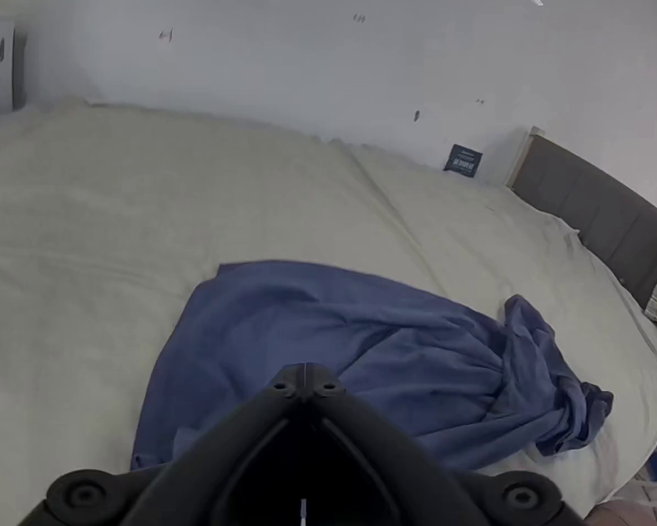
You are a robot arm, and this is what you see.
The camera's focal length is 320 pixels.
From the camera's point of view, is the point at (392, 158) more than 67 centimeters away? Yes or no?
yes
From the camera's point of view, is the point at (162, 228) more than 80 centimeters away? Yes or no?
no
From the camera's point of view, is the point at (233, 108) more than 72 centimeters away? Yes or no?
yes
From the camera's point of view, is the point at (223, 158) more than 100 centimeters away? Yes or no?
no
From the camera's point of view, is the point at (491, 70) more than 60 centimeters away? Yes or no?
yes
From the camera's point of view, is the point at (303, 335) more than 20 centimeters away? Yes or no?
yes
